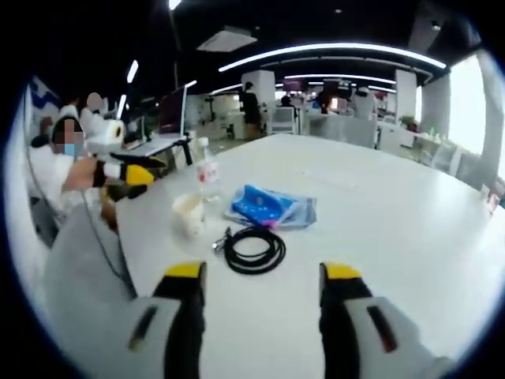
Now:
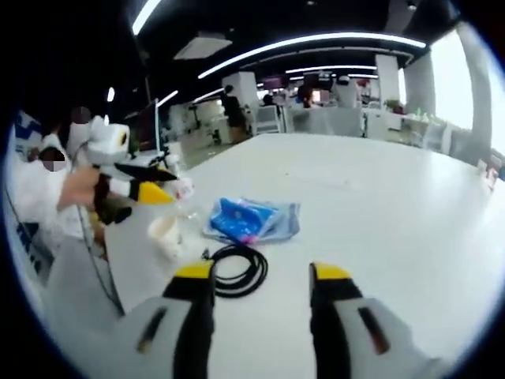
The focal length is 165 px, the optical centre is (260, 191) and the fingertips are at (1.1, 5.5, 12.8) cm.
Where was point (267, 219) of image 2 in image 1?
[288, 207]
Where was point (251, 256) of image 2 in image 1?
[271, 239]
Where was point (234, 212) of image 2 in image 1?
[257, 198]
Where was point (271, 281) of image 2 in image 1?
[287, 263]
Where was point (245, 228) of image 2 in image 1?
[267, 213]
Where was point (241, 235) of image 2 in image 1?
[262, 219]
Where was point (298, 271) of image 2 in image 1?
[312, 258]
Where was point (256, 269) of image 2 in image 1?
[274, 251]
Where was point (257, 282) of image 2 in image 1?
[275, 262]
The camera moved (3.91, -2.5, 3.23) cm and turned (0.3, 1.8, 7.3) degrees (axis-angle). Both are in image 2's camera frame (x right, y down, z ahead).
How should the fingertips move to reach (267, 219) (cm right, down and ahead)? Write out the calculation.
Match in image 1: (288, 207)
Lens distortion: small
Corrected for the turn = (288, 207) rotated by (-0.3, -1.8, -7.3) degrees = (285, 204)
Disparity in x = 285 - 267 = 18 px
Pixels from centre = 285 - 260 = 25 px
Depth = (focal length * move right - pixels from centre * move ahead) / disparity = (165 * 3.91 - 25 * 3.23) / 18 = (645.15 - 80.75) / 18 = 564.4 / 18 = 31.4 cm
Right of the camera = (x - centre x) * depth / focal length = (267 - 260) * 31.4 / 165 = 1.3 cm
Down from the camera = (y - centre y) * depth / focal length = (219 - 191) * 31.4 / 165 = 5.3 cm
Offset = (right, down, depth) - fingertips = (1.3, 5.3, 31.4) - (1.1, 5.5, 12.8) = (0.2, -0.2, 18.6) cm
If I closed now, would that point be between the fingertips? no
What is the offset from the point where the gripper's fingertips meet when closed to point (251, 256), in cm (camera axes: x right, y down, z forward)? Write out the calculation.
Match in image 1: (271, 239)
Lens distortion: small
Corrected for the turn = (271, 239) rotated by (-0.3, -1.8, -7.3) degrees = (272, 238)
Disparity in x = 272 - 251 = 21 px
Pixels from centre = 272 - 260 = 12 px
Depth = (focal length * move right - pixels from centre * move ahead) / disparity = (165 * 3.91 - 12 * 3.23) / 21 = (645.15 - 38.76) / 21 = 606.39 / 21 = 28.9 cm
Right of the camera: about -1.6 cm
Down from the camera: about 12.0 cm
Offset = (right, down, depth) - fingertips = (-1.6, 12.0, 28.9) - (1.1, 5.5, 12.8) = (-2.7, 6.5, 16.1) cm
If I closed now, would that point be between the fingertips? no
